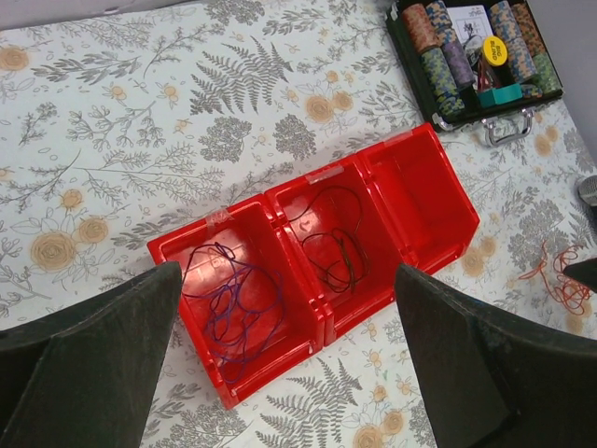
Horizontally, the red tray @ (436,183) is offset from the gripper to the right.
Only counting the approach direction, the red tray @ (436,183) is forward of the fingertip plane by 27 centimetres.
